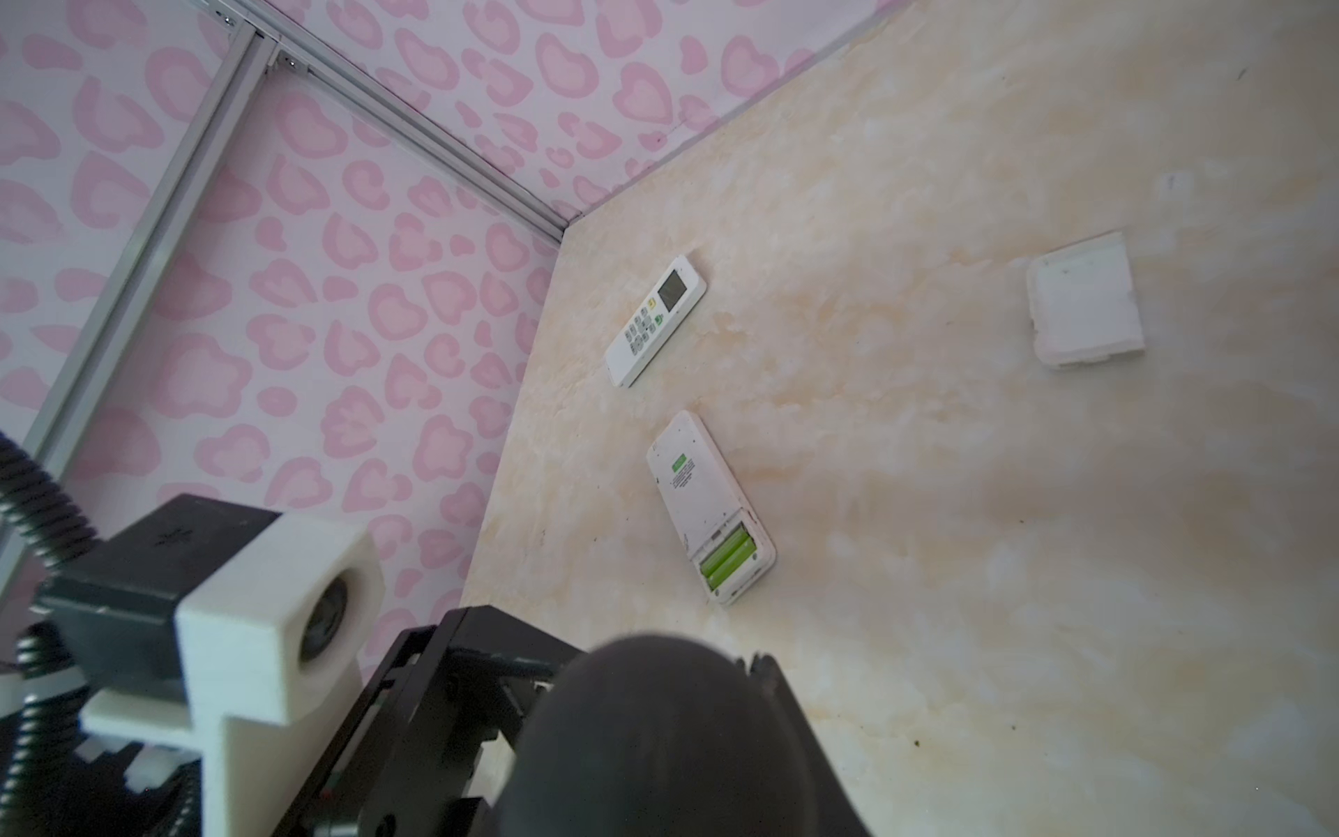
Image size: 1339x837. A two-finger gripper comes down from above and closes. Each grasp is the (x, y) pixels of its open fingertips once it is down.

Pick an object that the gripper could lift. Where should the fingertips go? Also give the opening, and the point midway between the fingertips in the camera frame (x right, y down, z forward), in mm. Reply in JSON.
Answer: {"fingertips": [[669, 534], [737, 460]], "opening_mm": 80, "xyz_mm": [28, 55, 357]}

